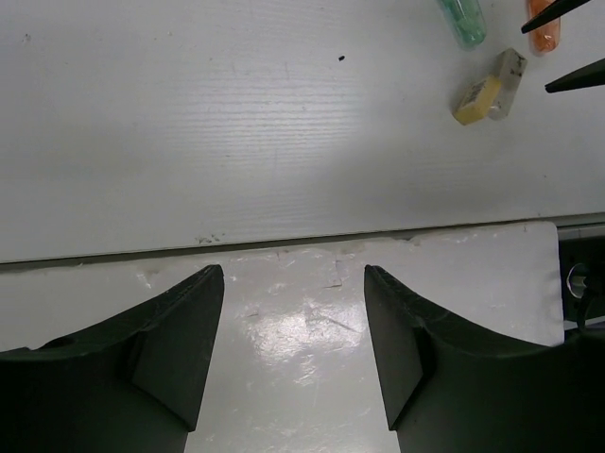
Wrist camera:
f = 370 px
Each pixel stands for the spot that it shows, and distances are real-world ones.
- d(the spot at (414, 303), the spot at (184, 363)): 0.066 m
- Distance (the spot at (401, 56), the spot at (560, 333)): 0.267 m
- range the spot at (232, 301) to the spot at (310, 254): 0.058 m
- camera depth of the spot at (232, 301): 0.224 m
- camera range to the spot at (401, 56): 0.268 m
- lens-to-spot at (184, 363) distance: 0.104 m
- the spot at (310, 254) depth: 0.241 m
